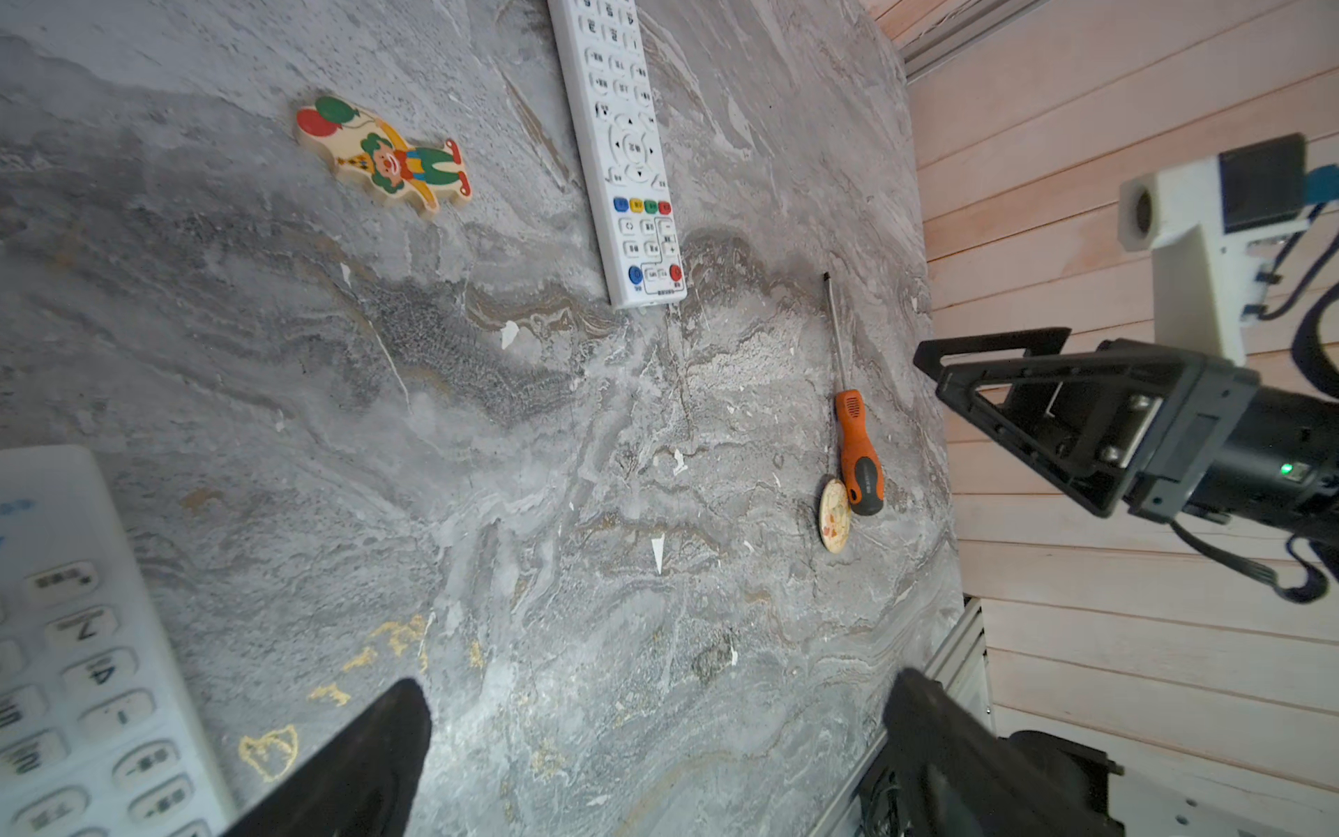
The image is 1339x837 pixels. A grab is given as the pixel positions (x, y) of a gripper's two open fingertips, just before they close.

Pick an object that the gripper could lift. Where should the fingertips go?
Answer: [[384, 100], [391, 237]]

